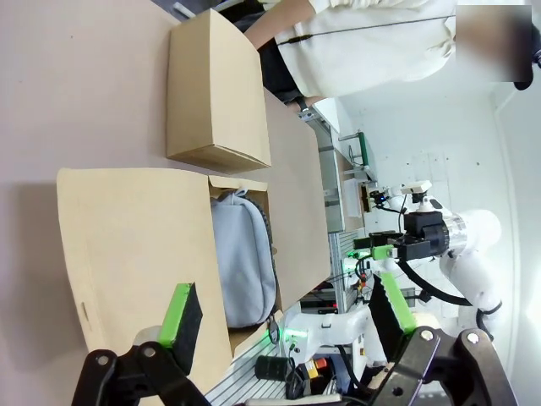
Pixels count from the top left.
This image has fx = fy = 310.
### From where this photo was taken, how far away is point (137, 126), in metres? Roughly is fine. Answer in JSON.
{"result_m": 0.38}

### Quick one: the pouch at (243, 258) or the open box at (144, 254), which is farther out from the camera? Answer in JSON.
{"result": "pouch"}

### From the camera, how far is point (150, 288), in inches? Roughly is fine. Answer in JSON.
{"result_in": 10}

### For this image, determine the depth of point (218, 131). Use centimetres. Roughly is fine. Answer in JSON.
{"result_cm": 40}

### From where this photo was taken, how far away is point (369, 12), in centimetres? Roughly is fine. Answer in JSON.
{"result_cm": 69}

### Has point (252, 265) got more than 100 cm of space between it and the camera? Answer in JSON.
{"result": false}

